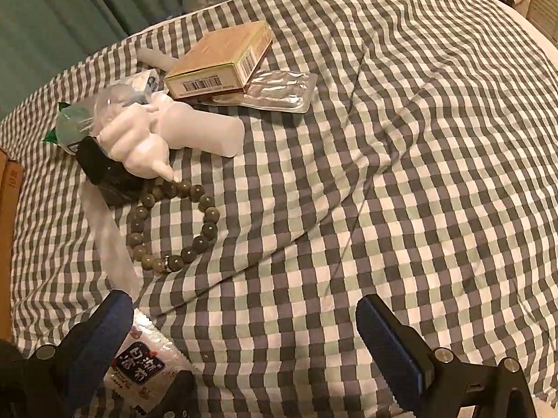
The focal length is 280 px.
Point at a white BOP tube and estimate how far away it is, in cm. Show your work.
Position in the image: (183, 125)
Edge pixels: (198, 149), (203, 111)
Apparent size = sqrt((203 - 198)^2 + (149 - 111)^2) = 38 px
Real size ≈ 3.1 cm
Depth = focal length * real size / apparent size = 280 * 3.1 / 38 = 22.8 cm
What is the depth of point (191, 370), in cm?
17.1
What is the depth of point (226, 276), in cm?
18.6
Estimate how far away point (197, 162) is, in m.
0.232
